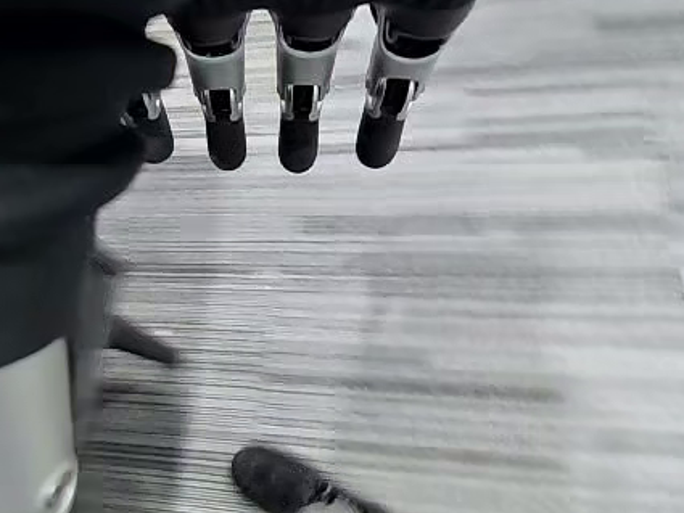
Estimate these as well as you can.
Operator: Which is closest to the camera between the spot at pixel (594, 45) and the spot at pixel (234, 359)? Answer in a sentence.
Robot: Looking at the spot at pixel (594, 45) and the spot at pixel (234, 359), what sits nearer the lens is the spot at pixel (234, 359).
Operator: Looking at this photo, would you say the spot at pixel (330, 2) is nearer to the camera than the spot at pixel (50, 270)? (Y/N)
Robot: N
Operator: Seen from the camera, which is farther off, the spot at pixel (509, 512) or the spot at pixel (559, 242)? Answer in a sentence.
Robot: Seen from the camera, of the spot at pixel (509, 512) and the spot at pixel (559, 242) the further one is the spot at pixel (559, 242).
